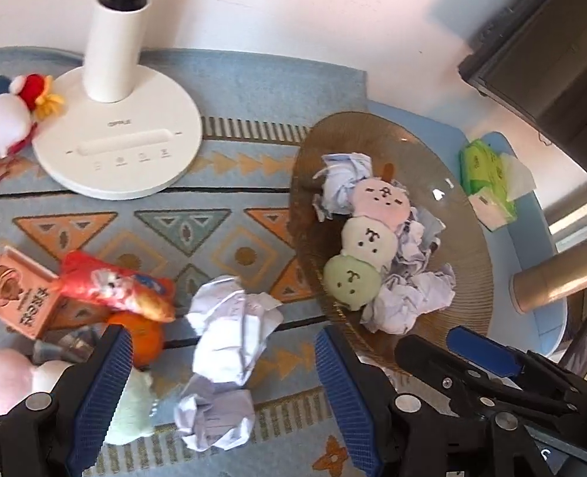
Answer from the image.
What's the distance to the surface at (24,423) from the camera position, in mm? 55 mm
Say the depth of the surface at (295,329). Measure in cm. 30.2 cm
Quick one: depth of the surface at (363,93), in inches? 18.4 in
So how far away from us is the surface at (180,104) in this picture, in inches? 12.4 in
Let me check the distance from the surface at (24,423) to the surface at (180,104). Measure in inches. 12.4 in
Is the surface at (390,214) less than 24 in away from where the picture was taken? yes
